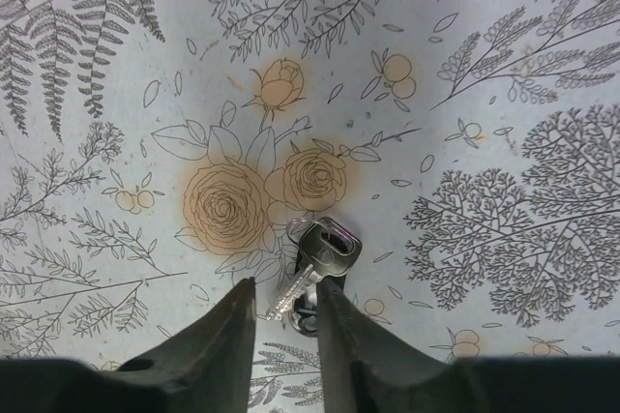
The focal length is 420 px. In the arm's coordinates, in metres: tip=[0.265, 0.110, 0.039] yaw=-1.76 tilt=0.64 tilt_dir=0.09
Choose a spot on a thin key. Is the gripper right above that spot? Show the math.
Thin key: pixel (330, 247)
Where the gripper would land: (301, 258)
Gap right in the picture ≈ 0.013 m
Gap up in the picture ≈ 0.007 m
Picture right, in the arm's axes = (cos(yaw), sin(yaw)) = (cos(-1.76), sin(-1.76)) = (-0.188, -0.982)
Picture up, in the arm's axes = (-sin(yaw), cos(yaw)) = (0.982, -0.188)
Move = gap right × picture right + gap up × picture up = 0.013 × (-0.188, -0.982) + 0.007 × (0.982, -0.188) = (0.004, -0.014) m
New position = tip + move = (0.265, 0.110) + (0.004, -0.014) = (0.269, 0.096) m
Distance to move = √(0.004² + (-0.014)²) = 0.015 m
Lined up (within 0.02 m)? 0.015 < 0.02, so yes
